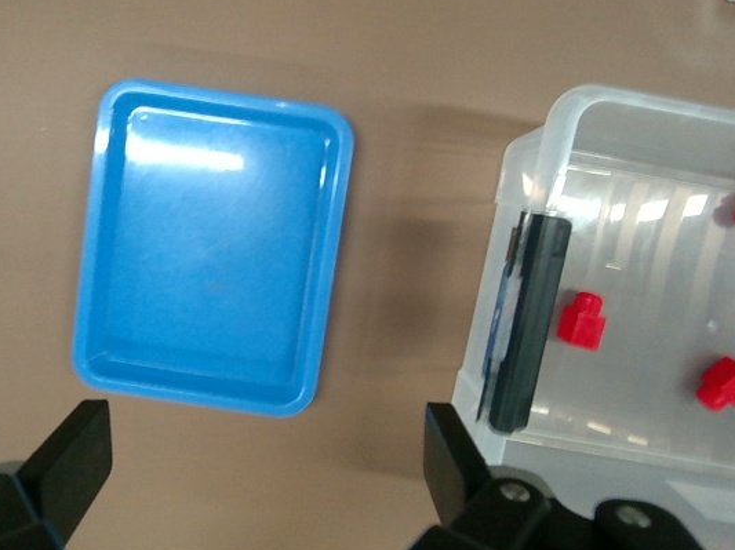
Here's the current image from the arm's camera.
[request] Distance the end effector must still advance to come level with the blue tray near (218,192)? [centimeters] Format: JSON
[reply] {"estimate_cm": 42.3}
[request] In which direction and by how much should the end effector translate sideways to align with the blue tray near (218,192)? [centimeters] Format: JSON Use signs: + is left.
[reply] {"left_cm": 7.9}
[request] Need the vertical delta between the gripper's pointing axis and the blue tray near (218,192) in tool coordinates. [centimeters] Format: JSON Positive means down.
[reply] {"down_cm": -6.8}
